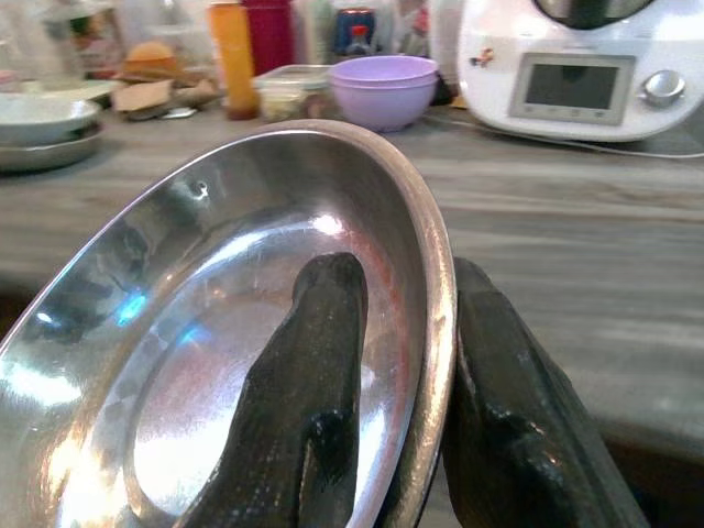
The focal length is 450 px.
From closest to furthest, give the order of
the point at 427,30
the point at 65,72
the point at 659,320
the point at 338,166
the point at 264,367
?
the point at 264,367 < the point at 338,166 < the point at 659,320 < the point at 427,30 < the point at 65,72

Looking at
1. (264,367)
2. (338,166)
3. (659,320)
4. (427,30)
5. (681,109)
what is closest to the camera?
(264,367)

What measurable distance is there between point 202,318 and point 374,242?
0.269ft

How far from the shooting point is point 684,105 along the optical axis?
0.462 meters

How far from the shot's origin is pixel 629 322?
26.0cm

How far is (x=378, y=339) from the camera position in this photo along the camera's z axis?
0.121m

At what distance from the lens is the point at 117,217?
17.6 centimetres

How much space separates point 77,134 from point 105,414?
469 millimetres

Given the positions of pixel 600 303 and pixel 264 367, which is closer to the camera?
pixel 264 367

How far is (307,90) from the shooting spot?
0.613m

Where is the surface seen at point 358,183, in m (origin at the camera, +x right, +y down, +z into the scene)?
(0.002, -0.022, 0.134)

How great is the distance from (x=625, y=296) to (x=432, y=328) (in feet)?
0.867

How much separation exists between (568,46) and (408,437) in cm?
58.2

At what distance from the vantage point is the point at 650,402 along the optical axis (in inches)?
8.39

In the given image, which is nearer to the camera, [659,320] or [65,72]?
[659,320]

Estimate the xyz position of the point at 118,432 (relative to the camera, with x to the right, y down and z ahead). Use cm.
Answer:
(-8.4, 6.3, 15.9)

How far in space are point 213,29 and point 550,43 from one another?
17.61 inches

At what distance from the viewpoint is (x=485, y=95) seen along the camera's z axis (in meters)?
0.541

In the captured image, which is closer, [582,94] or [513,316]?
[513,316]

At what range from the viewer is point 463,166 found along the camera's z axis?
48.1 centimetres

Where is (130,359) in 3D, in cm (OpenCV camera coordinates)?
(-8.9, 4.1, 17.8)

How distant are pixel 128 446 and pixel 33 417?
0.116 feet

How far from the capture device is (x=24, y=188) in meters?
0.468
